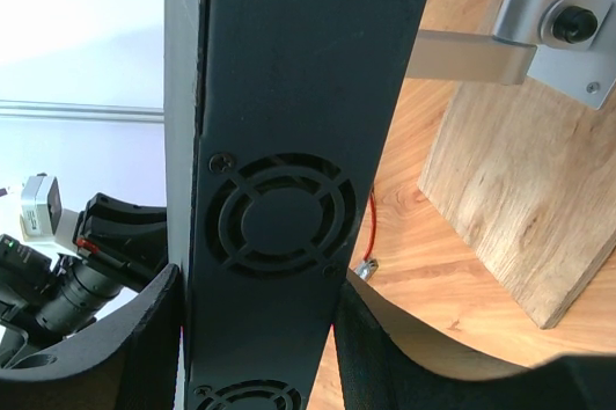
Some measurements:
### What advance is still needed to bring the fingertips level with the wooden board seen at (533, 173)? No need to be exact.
Depth-wise, along the approach, the wooden board seen at (533, 173) lies in front of the fingers by 18 cm.

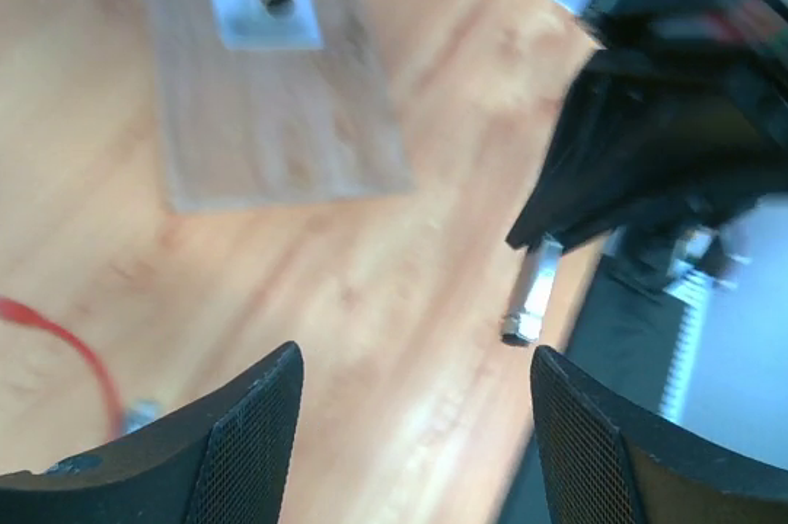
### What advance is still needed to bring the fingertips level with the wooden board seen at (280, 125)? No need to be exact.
Depth-wise, along the approach, the wooden board seen at (280, 125) lies in front of the fingers by 39 cm.

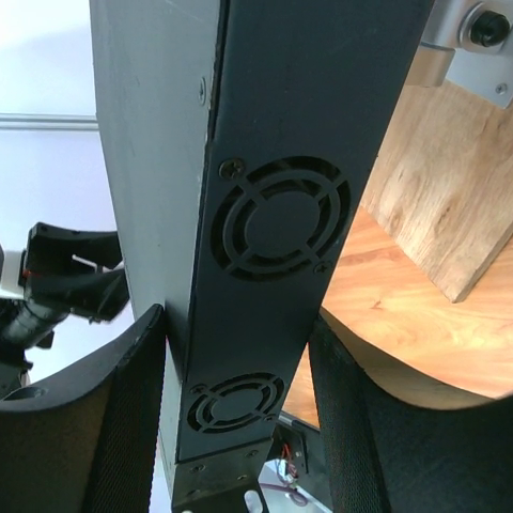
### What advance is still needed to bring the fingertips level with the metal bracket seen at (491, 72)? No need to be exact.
Depth-wise, along the approach, the metal bracket seen at (491, 72) lies in front of the fingers by 25 cm.

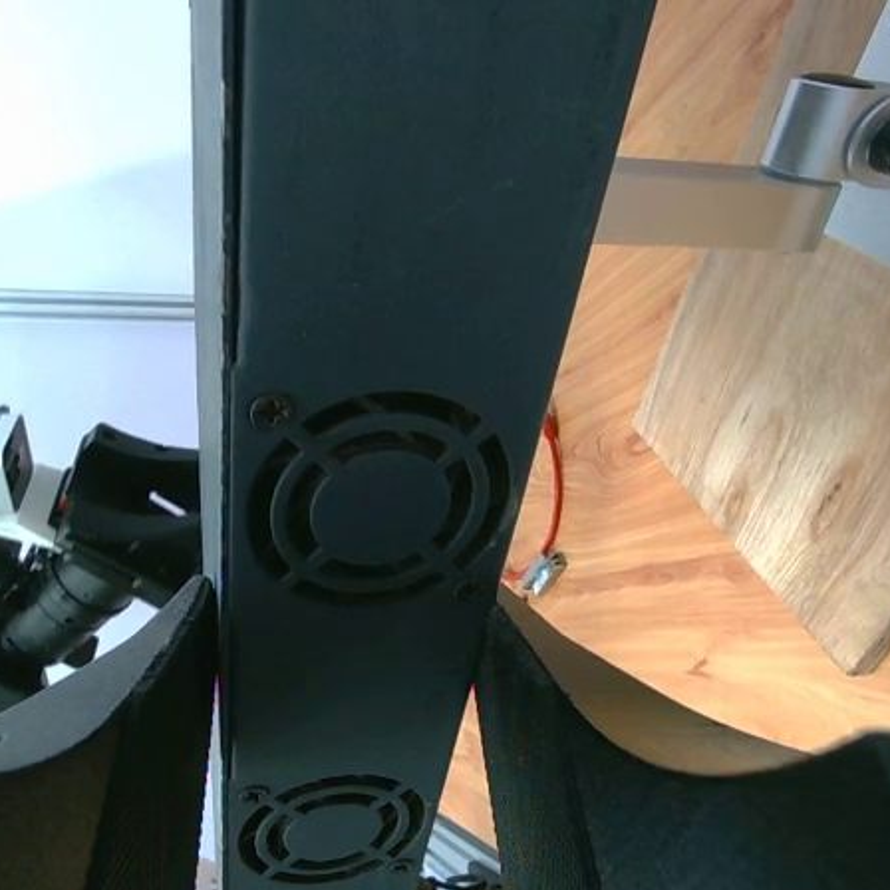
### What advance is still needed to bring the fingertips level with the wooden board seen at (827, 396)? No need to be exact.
Depth-wise, along the approach, the wooden board seen at (827, 396) lies in front of the fingers by 19 cm.

